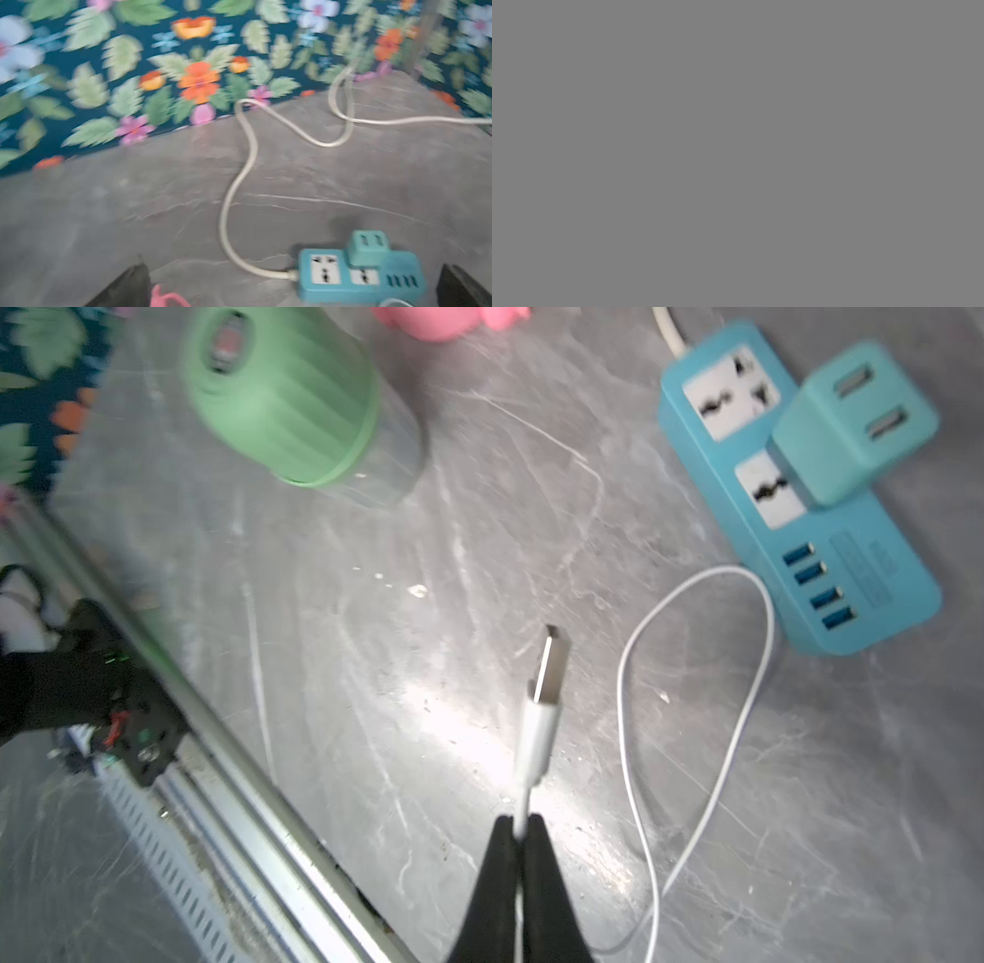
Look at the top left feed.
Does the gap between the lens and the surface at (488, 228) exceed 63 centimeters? no
